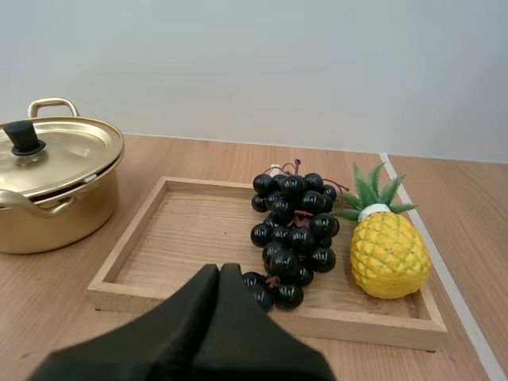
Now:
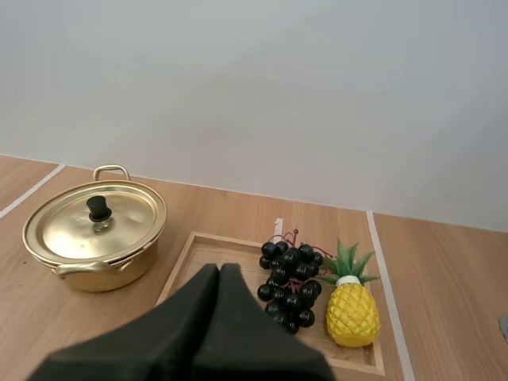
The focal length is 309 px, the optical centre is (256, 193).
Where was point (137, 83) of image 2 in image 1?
out of view
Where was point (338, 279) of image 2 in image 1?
[361, 212]
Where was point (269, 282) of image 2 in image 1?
[266, 222]
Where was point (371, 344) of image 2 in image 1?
[417, 291]
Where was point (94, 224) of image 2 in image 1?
[18, 158]
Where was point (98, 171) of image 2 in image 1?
[36, 106]
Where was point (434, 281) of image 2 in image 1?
[478, 219]
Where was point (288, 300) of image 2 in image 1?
[295, 236]
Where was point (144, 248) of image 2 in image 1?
[87, 183]
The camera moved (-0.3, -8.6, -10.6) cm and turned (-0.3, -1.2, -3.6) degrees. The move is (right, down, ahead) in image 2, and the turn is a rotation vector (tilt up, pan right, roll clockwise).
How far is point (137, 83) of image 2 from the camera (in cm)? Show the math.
In image 1: out of view, so can't triangulate
Depth by eye ≈ 49.8 cm
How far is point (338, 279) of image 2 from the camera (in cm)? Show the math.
In image 1: (361, 212)
Lens distortion: small
Corrected for the turn = (361, 212) rotated by (0.3, 1.2, 3.6) degrees = (367, 217)
Parallax in y = 217 - 279 = -62 px
Pixels from centre = 217 - 193 = 24 px
Depth = (focal length · move down - pixels from centre · move ahead) / parallax = (309 · (-8.6) - 24 · (-10.6)) / (-62) = (-2657.4 - (-254.4)) / (-62) = -2403 / (-62) = 38.8 cm
